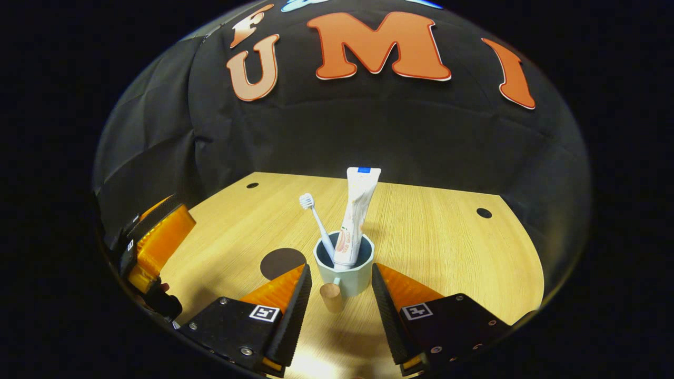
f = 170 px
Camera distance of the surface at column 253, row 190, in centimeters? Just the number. 58.3
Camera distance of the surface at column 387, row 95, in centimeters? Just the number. 35.0
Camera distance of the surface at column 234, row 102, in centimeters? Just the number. 50.4
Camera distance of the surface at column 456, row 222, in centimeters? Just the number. 33.1
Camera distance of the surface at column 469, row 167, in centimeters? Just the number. 38.4
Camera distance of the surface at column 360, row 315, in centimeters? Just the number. 18.1
